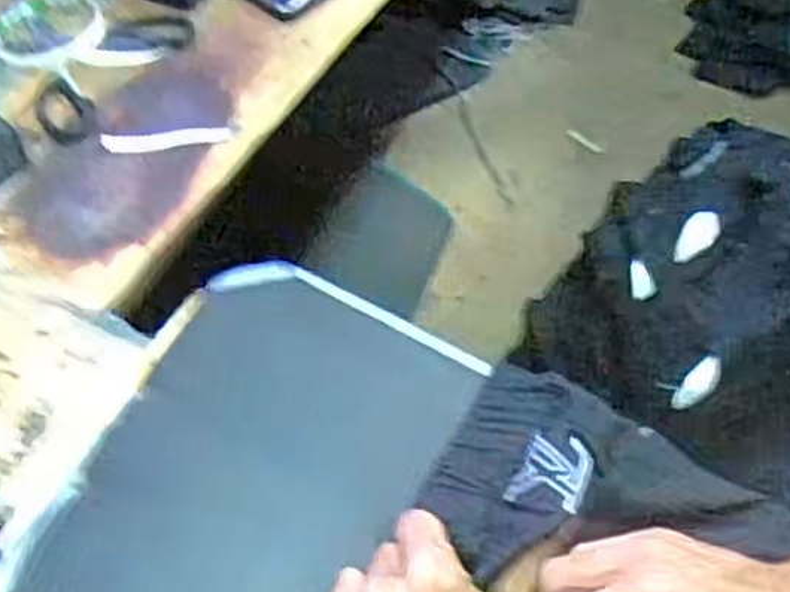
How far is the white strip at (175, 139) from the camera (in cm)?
63.1
